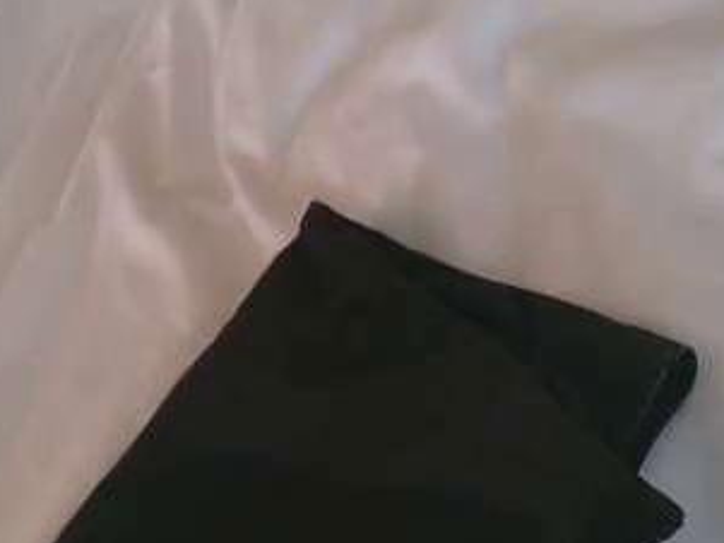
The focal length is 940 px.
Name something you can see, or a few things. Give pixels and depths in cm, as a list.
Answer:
- dark fabric (376,460): 26.9 cm

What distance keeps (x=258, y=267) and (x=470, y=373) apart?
118 mm

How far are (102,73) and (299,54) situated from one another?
154mm

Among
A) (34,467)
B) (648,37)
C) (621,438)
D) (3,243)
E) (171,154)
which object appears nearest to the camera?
(621,438)

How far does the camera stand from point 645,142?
0.283 metres

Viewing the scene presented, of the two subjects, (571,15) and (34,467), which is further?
(34,467)

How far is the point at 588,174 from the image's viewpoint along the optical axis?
29.0cm

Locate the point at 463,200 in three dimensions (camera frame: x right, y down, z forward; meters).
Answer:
(0.033, -0.022, 0.314)

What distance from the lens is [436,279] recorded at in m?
0.296

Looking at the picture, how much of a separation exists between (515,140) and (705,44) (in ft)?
0.202

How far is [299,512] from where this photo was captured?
0.900 feet

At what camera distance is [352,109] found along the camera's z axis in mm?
367

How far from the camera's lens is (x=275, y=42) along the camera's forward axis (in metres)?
0.412

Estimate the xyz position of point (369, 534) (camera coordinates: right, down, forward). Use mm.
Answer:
(2, 74, 257)

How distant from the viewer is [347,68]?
0.377 m

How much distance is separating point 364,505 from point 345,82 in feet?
0.585

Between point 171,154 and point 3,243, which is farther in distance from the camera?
point 3,243

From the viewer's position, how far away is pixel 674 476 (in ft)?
0.753
